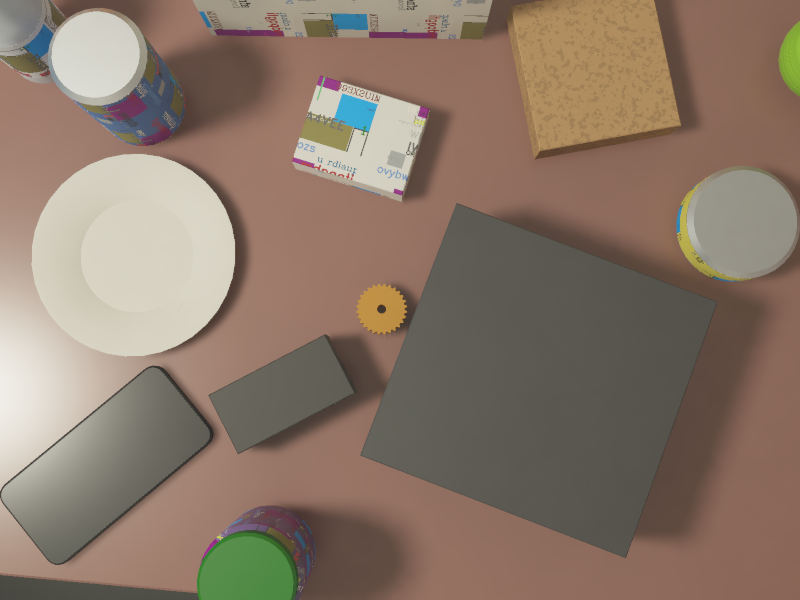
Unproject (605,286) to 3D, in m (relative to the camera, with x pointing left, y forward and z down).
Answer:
(-0.141, 0.652, -0.009)

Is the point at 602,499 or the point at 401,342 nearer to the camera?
the point at 602,499

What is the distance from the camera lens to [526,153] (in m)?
0.744

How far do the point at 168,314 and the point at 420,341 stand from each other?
20.6 centimetres

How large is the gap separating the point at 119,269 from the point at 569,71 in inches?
14.82

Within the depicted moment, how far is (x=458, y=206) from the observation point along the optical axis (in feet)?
2.152

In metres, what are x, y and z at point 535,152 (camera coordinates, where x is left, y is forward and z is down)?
(-0.105, 0.732, -0.114)

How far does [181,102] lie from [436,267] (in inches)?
9.60

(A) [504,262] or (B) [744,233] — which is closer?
(A) [504,262]

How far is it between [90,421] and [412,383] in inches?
10.09

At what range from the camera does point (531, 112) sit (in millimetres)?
718

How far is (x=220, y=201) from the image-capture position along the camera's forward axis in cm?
72.6

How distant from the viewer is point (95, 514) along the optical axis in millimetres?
714

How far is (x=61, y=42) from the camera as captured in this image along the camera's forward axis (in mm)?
625

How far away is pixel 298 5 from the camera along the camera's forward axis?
68.6 centimetres

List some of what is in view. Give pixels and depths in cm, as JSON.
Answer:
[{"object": "box", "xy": [540, 380], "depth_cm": 64.7}, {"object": "jar", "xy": [258, 558], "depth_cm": 60.8}]

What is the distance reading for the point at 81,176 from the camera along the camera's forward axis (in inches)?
28.67
